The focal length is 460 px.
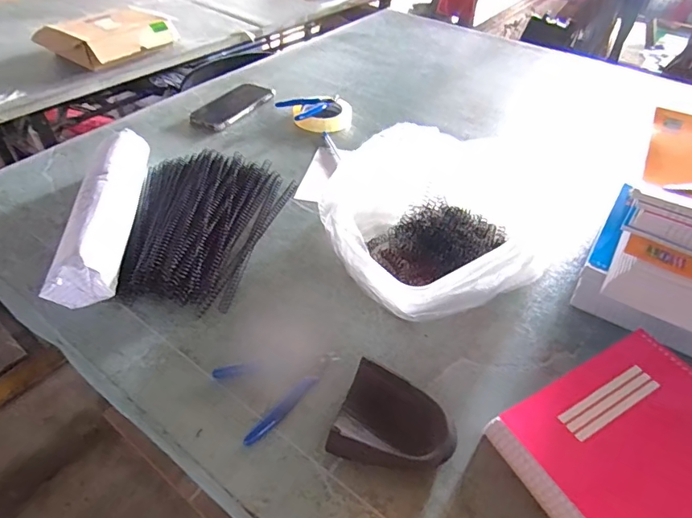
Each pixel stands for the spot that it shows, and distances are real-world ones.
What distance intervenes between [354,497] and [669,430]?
0.920 ft

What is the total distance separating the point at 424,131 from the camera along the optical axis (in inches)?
26.13

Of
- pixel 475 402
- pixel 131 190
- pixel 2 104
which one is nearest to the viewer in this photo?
pixel 475 402

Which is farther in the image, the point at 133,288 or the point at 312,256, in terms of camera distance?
the point at 312,256

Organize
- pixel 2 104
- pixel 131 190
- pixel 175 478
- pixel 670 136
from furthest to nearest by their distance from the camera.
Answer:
pixel 2 104 > pixel 175 478 > pixel 131 190 > pixel 670 136

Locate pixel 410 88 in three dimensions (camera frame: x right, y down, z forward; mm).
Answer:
(145, -380, 1018)

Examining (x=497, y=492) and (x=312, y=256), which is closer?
(x=497, y=492)

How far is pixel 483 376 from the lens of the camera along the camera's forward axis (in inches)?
18.86

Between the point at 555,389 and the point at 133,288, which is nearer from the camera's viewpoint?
the point at 555,389

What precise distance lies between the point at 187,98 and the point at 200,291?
1.756 feet

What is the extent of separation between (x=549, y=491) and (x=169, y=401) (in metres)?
0.350

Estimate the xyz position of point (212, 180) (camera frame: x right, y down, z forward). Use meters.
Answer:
(-0.197, -0.115, 0.670)

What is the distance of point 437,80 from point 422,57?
14.9 cm

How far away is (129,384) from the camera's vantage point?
0.463m

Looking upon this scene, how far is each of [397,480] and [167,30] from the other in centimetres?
153.2

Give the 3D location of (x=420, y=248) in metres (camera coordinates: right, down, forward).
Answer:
(0.097, -0.014, 0.592)

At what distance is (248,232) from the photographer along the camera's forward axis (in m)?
0.623

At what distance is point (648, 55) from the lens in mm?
2282

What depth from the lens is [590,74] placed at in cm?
113.9

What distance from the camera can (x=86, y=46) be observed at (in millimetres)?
1277

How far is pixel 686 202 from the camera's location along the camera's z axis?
0.422 metres

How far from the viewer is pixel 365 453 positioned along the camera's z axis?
39.5 cm

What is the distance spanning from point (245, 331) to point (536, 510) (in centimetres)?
32.7
